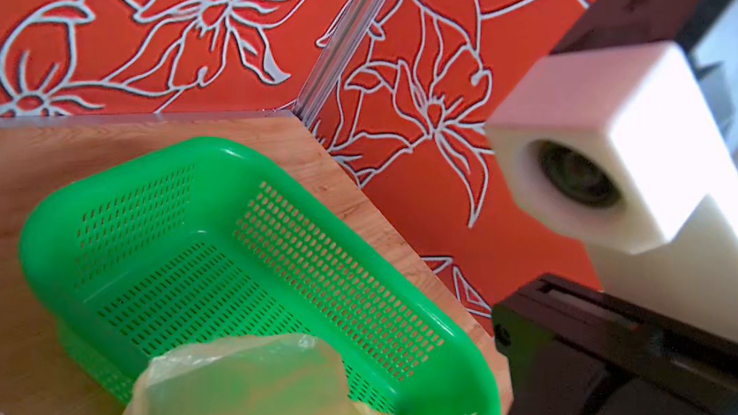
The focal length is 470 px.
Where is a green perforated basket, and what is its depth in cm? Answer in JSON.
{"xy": [185, 248], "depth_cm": 46.8}
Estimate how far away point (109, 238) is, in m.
0.371
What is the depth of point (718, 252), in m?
0.101
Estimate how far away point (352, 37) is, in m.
0.776
